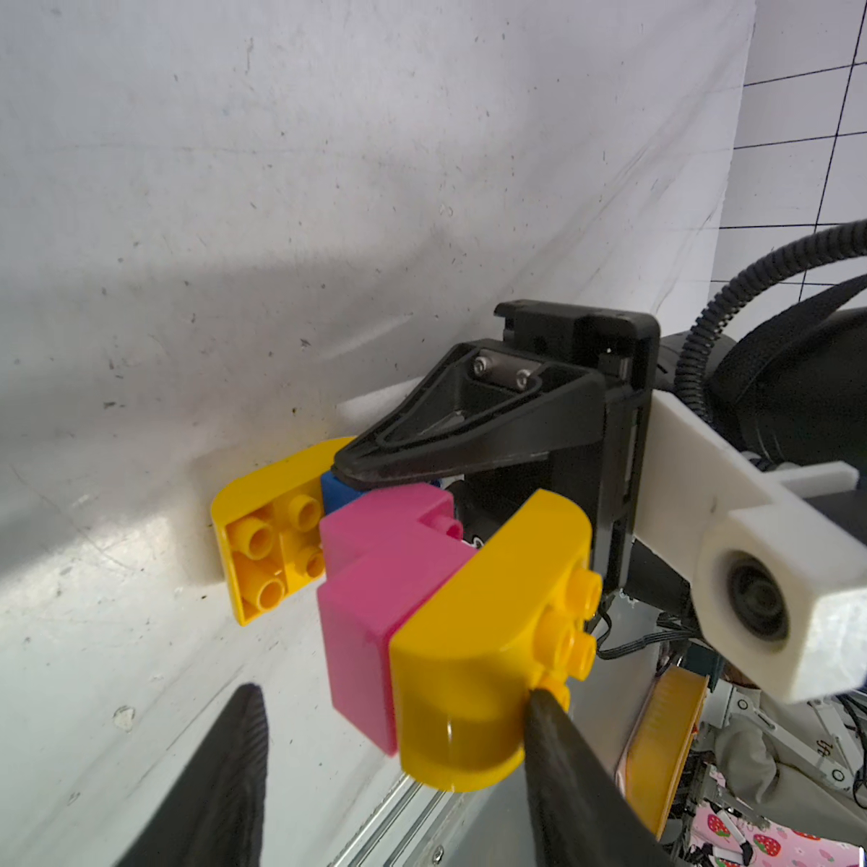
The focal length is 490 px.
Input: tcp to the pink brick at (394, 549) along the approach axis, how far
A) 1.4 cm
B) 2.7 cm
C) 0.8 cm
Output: B
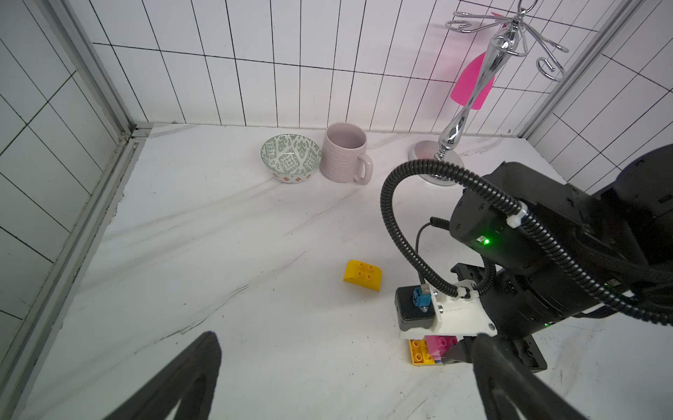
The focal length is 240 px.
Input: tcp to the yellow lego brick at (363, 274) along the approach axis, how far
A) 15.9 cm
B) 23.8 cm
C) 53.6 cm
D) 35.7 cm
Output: B
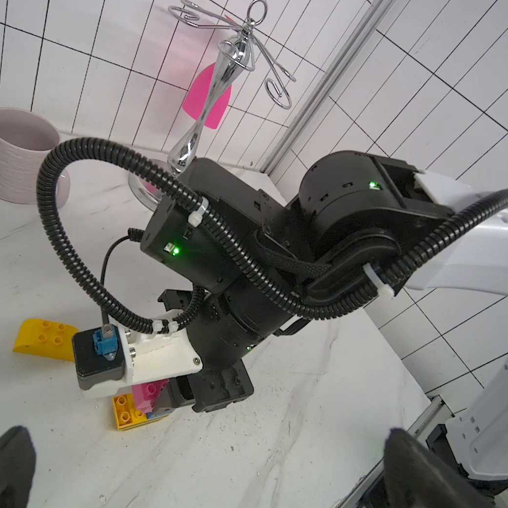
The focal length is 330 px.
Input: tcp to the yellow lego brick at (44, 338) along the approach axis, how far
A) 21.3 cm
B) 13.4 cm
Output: A
